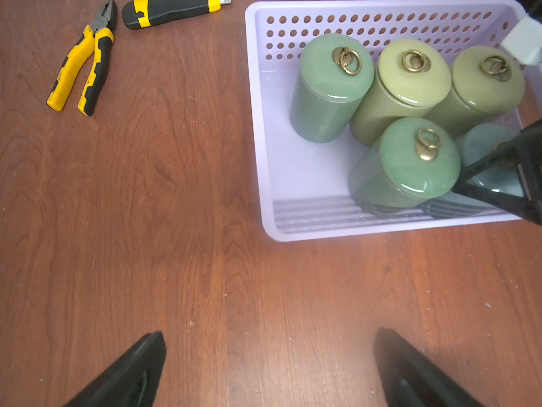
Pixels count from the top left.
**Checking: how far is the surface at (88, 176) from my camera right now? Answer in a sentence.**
In camera coordinates, the surface at (88, 176) has a depth of 0.285 meters.

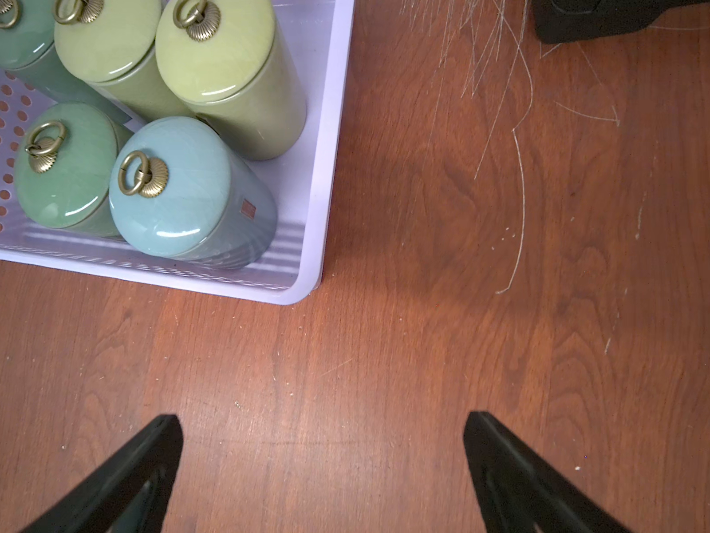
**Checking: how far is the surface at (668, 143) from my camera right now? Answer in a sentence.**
In camera coordinates, the surface at (668, 143) has a depth of 0.217 meters.

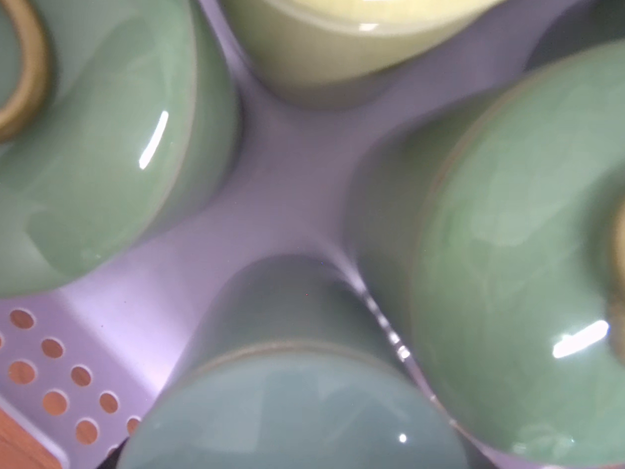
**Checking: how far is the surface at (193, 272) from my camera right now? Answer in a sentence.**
In camera coordinates, the surface at (193, 272) has a depth of 0.145 meters.

